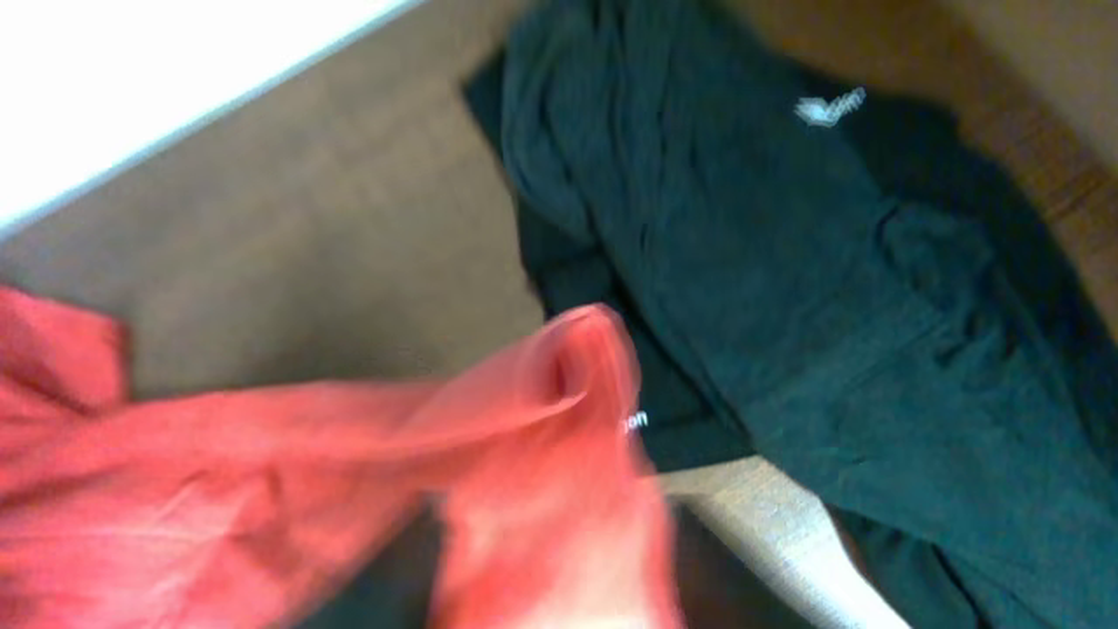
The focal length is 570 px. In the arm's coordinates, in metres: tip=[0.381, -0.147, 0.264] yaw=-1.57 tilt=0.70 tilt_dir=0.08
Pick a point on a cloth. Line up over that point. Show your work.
Cloth: at (828, 262)
Spot straight below the gripper: (584, 482)
Gap right in the picture ≈ 0.156 m
Gap up in the picture ≈ 0.135 m
Picture right, in the arm's axes = (cos(yaw), sin(yaw)) = (cos(-1.57), sin(-1.57)) = (0.001, -1.000)
Picture up, in the arm's axes = (-sin(yaw), cos(yaw)) = (1.000, 0.001)
Move = gap right × picture right + gap up × picture up = 0.156 × (0.001, -1.000) + 0.135 × (1.000, 0.001) = (0.135, -0.156) m
Target = tip + move = (0.381, -0.147) + (0.135, -0.156) = (0.516, -0.303) m
Length of the move = √(0.135² + (-0.156)²) = 0.206 m
Lined up before the move (within 0.02 m)? 0.206 ≥ 0.02, so no
